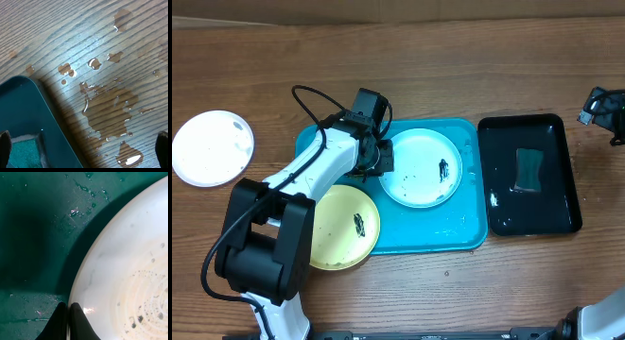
Operator: how far the light blue plate seen at column 152, row 274 from gripper fingers
Answer in centimeters. Write numbers in words.
Robot: seven centimetres
